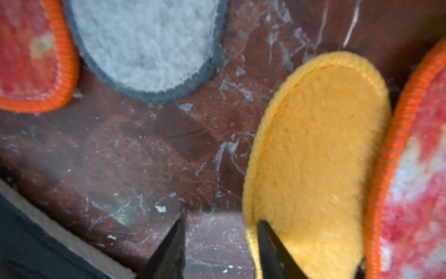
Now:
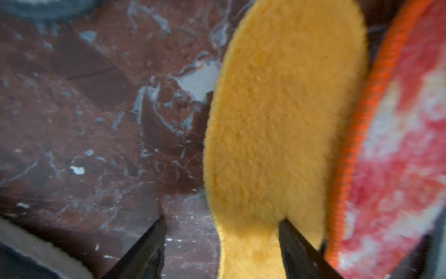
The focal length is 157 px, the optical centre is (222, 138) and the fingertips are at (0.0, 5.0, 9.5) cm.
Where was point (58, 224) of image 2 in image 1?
[137, 253]
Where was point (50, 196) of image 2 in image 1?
[135, 230]
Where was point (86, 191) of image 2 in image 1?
[164, 225]
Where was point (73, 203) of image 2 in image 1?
[152, 235]
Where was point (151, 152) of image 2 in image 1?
[224, 193]
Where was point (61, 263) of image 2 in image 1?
out of view
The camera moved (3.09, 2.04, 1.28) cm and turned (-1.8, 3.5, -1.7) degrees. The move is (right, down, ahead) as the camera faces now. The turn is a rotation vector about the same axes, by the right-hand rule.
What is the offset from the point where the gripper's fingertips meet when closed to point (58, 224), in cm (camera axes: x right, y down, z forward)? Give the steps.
Match in image 1: (137, 253)
Lens distortion: small
With the camera's turn undone = (137, 253) rotated by (1.8, -3.5, 1.7) degrees = (123, 247)
Parallax in x = 123 - 58 = 65 px
Pixels from centre = 123 - 222 = -99 px
Depth = (focal length * move right - pixels from centre * move ahead) / parallax = (157 * 3.09 - (-99) * 1.28) / 65 = (485.13 - (-126.72)) / 65 = 611.85 / 65 = 9.4 cm
Right of the camera ≈ -9.9 cm
Down from the camera ≈ 4.9 cm
Offset = (right, down, depth) - fingertips = (-9.9, 4.9, 9.4) - (0.0, 5.0, 9.5) = (-9.9, -0.1, -0.1) cm
Between the fingers? no
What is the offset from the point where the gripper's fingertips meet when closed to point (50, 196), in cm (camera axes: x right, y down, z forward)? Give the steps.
Match in image 1: (135, 230)
Lens distortion: small
With the camera's turn undone = (135, 230) rotated by (1.8, -3.5, 1.7) degrees = (121, 224)
Parallax in x = 121 - 50 = 71 px
Pixels from centre = 121 - 222 = -101 px
Depth = (focal length * move right - pixels from centre * move ahead) / parallax = (157 * 3.09 - (-101) * 1.28) / 71 = (485.13 - (-129.28)) / 71 = 614.41 / 71 = 8.7 cm
Right of the camera ≈ -9.6 cm
Down from the camera ≈ 3.0 cm
Offset = (right, down, depth) - fingertips = (-9.6, 3.0, 8.7) - (0.0, 5.0, 9.5) = (-9.6, -2.0, -0.8) cm
Between the fingers? no
